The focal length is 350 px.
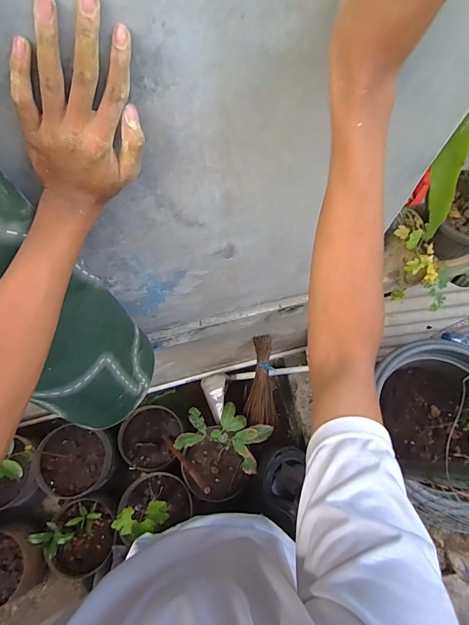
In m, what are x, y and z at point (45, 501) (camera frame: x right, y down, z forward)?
(-0.778, 0.782, 1.463)

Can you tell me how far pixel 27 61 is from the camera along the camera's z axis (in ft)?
0.898

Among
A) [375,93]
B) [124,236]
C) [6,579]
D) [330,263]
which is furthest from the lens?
[6,579]

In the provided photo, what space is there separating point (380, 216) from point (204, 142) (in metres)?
0.204

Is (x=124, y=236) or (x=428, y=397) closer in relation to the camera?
(x=124, y=236)

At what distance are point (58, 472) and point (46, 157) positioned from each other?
4.199ft

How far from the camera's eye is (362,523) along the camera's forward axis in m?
0.237

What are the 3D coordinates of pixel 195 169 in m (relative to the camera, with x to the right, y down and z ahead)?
(-0.046, -0.170, 0.424)

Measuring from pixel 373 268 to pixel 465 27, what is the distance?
244 millimetres

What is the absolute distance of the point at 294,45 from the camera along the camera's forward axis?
31.4cm

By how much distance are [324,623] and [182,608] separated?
0.119 meters

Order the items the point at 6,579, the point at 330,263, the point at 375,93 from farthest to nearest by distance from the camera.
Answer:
the point at 6,579 > the point at 330,263 > the point at 375,93

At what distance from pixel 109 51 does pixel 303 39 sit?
0.163m

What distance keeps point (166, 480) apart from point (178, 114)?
4.187 feet

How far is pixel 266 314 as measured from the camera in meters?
0.899

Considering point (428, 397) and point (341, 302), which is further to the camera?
point (428, 397)

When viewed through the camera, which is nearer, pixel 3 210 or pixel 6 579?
pixel 3 210

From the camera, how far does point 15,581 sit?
1.289 m

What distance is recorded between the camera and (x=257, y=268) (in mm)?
698

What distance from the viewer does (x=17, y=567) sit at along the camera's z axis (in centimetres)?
130.8

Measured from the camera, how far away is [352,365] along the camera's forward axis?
33.4 centimetres

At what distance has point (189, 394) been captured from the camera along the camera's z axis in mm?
1732

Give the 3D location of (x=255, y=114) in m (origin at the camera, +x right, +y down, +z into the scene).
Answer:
(0.022, -0.206, 0.373)
